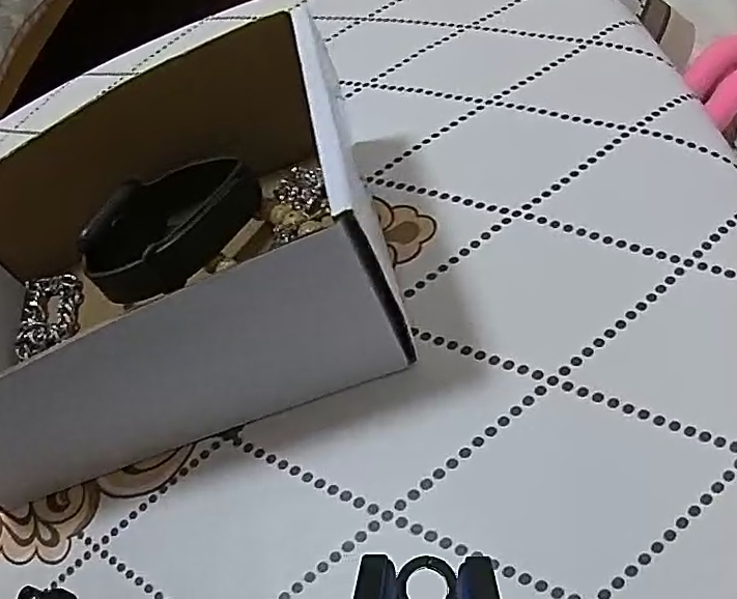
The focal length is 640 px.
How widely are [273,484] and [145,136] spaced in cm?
14.5

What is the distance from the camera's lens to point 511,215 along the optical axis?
0.220 m

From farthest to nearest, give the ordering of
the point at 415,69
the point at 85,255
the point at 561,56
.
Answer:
the point at 415,69, the point at 561,56, the point at 85,255

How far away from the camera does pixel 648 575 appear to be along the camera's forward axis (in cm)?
14.1

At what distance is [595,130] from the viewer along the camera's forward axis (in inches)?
9.20

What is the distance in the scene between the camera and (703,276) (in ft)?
0.606

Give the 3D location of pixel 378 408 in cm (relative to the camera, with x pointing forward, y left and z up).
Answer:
(19.2, -0.3, -3.3)

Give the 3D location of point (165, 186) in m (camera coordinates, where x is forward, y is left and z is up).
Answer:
(0.252, 0.083, 0.049)

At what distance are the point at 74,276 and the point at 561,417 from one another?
21.5 cm

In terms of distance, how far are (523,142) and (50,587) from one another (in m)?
0.241

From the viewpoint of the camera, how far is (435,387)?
7.51 inches

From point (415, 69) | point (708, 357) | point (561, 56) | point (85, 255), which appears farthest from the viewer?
point (415, 69)

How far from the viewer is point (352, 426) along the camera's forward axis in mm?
191

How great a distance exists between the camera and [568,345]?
0.610ft

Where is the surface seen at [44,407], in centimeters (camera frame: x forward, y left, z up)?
(17.2, 9.7, -2.8)

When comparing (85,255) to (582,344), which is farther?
(85,255)

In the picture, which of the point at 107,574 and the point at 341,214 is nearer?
the point at 341,214

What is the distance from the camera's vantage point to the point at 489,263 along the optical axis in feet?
0.692

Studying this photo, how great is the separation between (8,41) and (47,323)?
628 mm

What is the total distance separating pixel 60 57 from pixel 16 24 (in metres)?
1.017

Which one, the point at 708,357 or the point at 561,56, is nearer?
the point at 708,357

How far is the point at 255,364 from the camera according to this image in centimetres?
17.7

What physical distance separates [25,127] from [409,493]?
384 millimetres
